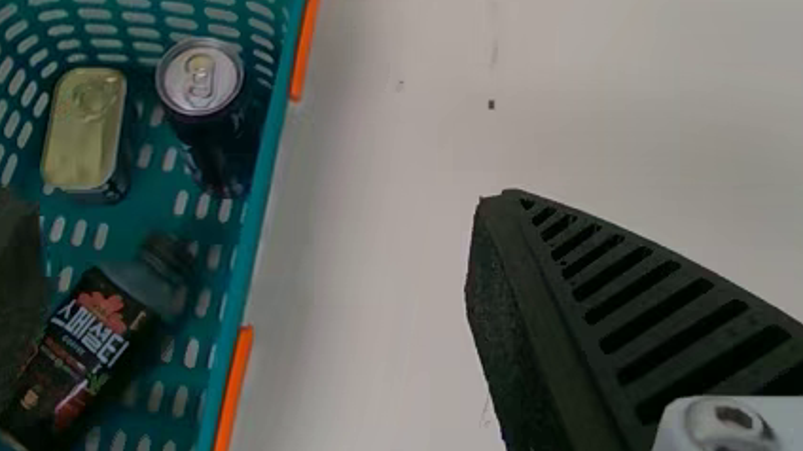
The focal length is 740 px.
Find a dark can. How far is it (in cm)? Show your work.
Location: (214, 108)
Opposite edges: (177, 134), (258, 97)
Apparent size = sqrt((258 - 177)^2 + (134 - 97)^2) = 89 px
True size ≈ 5.7 cm
Distance from the camera = focal length * true size / apparent size = 740 * 5.7 / 89 = 47.4 cm
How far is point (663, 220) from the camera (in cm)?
42.7
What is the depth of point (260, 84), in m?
0.561
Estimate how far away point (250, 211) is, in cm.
36.7
